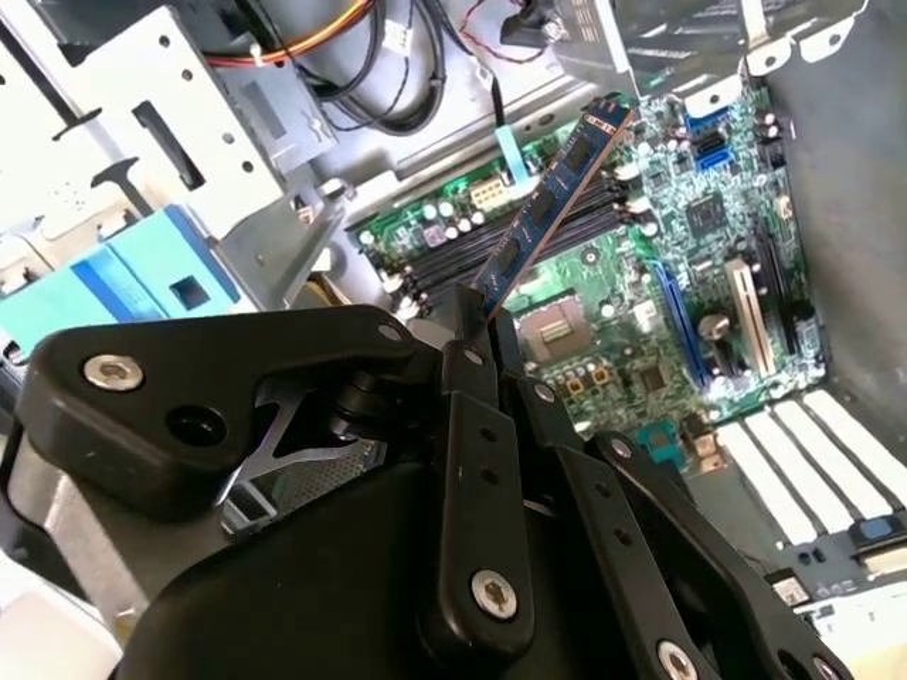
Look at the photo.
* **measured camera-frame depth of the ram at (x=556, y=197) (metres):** 0.147
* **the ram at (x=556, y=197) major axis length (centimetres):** 6.2
